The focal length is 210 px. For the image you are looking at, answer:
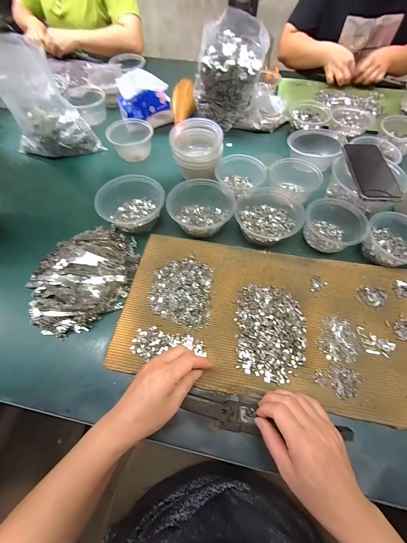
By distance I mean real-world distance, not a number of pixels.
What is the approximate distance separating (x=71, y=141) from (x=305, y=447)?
0.760m

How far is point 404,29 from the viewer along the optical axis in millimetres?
711

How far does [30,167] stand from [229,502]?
82.2 centimetres

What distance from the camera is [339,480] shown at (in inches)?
8.46

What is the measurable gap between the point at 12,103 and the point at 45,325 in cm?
51.1

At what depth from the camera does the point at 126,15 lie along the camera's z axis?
29.32 inches

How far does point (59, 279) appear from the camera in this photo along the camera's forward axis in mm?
344

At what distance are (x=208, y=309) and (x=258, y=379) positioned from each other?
0.132 metres

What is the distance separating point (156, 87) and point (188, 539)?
34.33 inches

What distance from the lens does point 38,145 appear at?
534mm

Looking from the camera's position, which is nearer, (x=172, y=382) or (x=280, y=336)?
(x=172, y=382)

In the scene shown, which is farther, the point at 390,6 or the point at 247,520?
the point at 390,6

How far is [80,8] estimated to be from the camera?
2.550 ft

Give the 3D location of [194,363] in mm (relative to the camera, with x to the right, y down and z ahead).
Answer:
(-12, 124, 289)

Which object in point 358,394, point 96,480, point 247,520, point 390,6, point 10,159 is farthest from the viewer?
point 390,6

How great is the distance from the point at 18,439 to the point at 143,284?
104.1cm

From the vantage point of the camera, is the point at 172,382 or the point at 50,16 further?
the point at 50,16

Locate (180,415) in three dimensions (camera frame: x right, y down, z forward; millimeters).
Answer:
(-33, 207, 307)

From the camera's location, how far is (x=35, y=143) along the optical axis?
53.1 cm

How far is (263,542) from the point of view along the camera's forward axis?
0.249 meters

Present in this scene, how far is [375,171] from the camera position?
0.532 metres

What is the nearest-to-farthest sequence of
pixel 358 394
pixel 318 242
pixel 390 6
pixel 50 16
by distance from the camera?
pixel 358 394 < pixel 318 242 < pixel 390 6 < pixel 50 16

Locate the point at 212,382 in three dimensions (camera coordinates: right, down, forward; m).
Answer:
(0.013, 0.166, 0.322)
